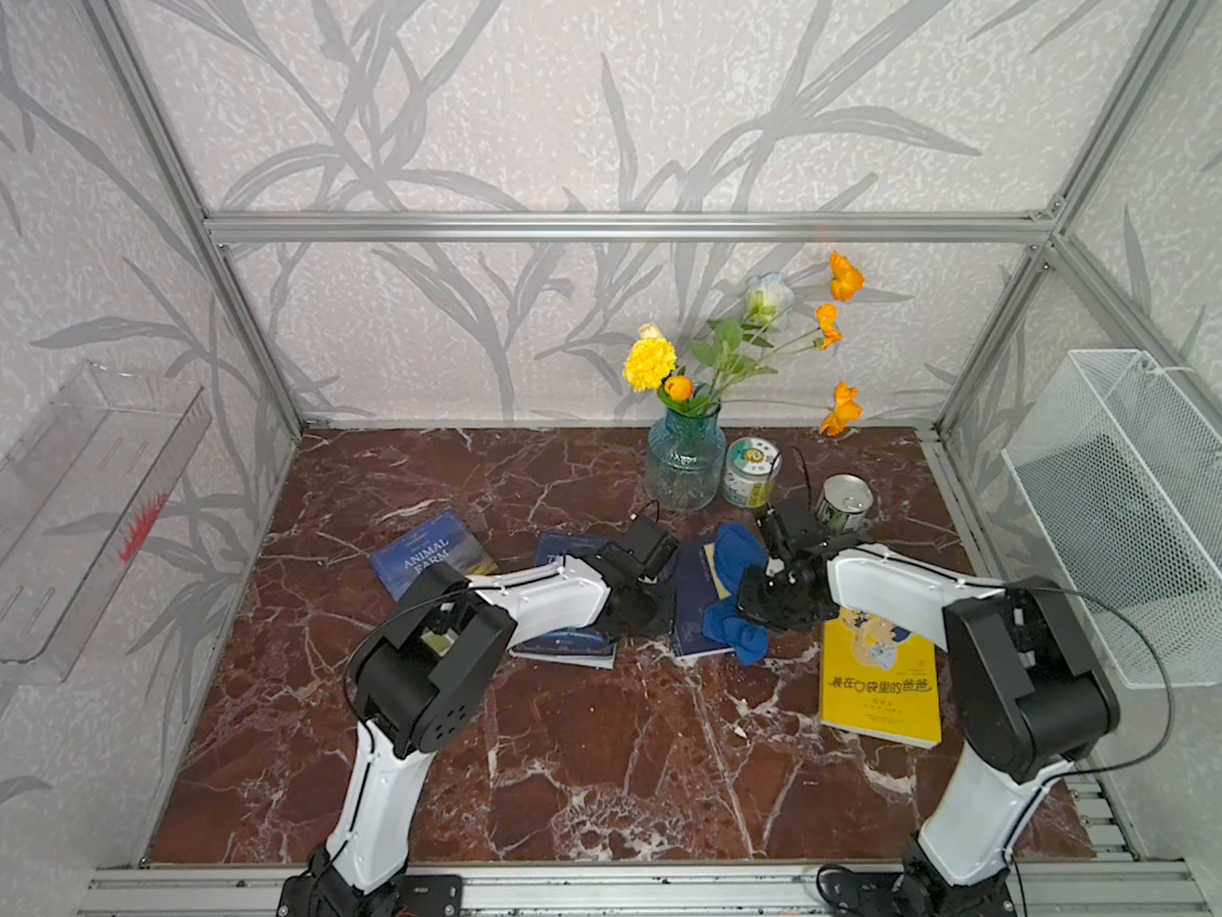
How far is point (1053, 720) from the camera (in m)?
0.49
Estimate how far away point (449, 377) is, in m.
1.20
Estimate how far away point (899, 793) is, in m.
0.84
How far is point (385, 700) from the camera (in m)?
0.54
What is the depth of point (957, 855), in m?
0.62
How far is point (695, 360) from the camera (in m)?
1.00
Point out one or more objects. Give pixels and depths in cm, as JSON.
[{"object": "aluminium front rail frame", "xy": [1081, 915], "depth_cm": 77.3}, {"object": "glass vase with flowers", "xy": [687, 453], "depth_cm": 104.2}, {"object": "white wire mesh basket", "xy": [1217, 591], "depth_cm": 60.1}, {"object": "green labelled tin can", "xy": [753, 460], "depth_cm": 106.8}]
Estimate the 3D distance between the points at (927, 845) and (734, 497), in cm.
56.2
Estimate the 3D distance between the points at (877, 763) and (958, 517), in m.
0.47
